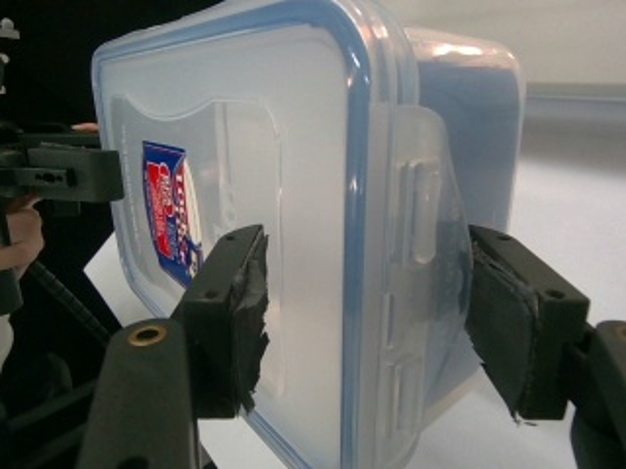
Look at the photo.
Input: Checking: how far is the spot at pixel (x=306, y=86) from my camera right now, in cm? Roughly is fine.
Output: About 9 cm.
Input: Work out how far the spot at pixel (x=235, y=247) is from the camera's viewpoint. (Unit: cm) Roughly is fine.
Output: I'd say 9 cm.
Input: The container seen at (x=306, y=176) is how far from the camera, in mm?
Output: 92 mm from the camera.
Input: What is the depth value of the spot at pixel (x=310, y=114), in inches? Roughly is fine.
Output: The camera is 3 in from the spot at pixel (x=310, y=114).
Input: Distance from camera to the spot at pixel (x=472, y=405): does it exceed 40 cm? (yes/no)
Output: No.
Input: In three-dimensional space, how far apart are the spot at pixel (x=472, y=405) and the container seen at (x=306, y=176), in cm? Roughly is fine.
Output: Approximately 16 cm.
